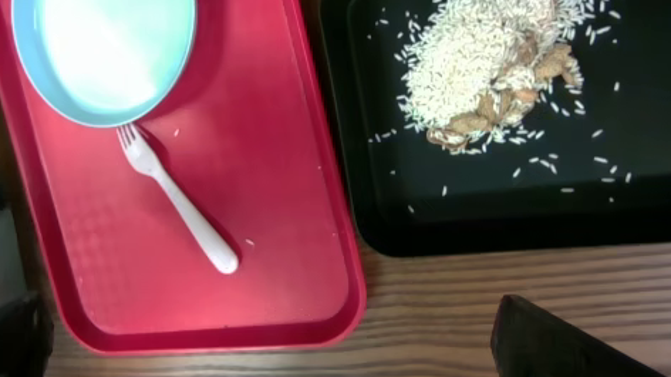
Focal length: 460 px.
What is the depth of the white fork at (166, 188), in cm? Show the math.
Real size: about 15.5 cm
Edge pixels: (118, 128), (233, 271)
Apparent size = sqrt((233 - 118)^2 + (271 - 128)^2) = 184 px
Distance from the camera = focal length * real size / apparent size = 460 * 15.5 / 184 = 38.8 cm
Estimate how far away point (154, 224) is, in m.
0.403
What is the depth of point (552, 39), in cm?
27.5
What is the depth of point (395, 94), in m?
0.316
